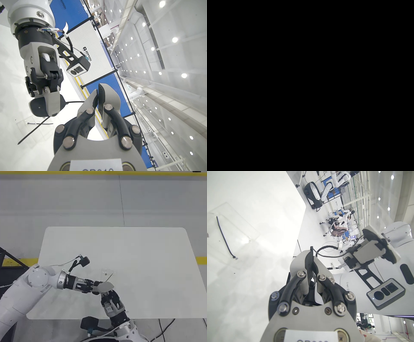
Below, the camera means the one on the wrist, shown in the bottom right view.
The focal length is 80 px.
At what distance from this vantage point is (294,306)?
62mm

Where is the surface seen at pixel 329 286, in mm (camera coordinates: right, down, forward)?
(18, 30, 77)

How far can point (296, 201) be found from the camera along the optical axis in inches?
19.17

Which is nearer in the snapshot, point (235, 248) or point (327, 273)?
point (327, 273)

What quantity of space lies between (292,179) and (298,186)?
8.74 inches

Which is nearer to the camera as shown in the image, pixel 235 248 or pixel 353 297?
pixel 353 297

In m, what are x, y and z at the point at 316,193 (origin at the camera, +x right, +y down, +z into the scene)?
(0.115, -1.874, 2.215)

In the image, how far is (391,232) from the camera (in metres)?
0.360

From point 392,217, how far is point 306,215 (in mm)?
4869

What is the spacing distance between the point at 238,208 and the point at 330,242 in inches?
144.95

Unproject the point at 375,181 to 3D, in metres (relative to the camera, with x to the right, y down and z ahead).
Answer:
(3.460, -4.123, 3.751)

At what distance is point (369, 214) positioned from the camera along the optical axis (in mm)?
4796

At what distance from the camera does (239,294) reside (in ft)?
0.551

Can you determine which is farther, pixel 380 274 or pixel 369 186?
pixel 369 186

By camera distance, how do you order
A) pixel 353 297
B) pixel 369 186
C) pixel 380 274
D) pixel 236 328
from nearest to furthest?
pixel 353 297, pixel 236 328, pixel 380 274, pixel 369 186

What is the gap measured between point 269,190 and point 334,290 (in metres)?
0.434

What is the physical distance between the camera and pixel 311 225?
235.1 cm

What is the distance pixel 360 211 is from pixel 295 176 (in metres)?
4.793

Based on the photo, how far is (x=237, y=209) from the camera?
194 mm

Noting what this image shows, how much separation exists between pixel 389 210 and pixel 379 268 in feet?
19.273

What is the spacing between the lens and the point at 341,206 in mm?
4387

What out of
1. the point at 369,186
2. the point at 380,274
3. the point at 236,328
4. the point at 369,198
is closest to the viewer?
the point at 236,328

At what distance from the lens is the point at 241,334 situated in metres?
0.151
